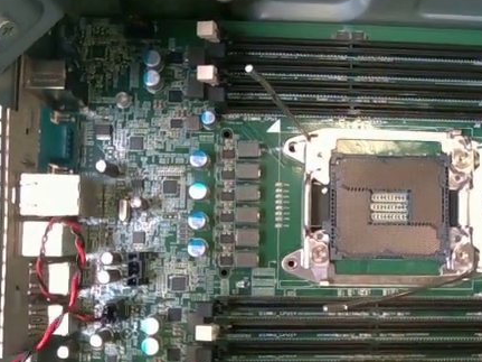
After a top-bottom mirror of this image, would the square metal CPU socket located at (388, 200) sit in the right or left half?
Right.
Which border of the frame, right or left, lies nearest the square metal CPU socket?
Right.
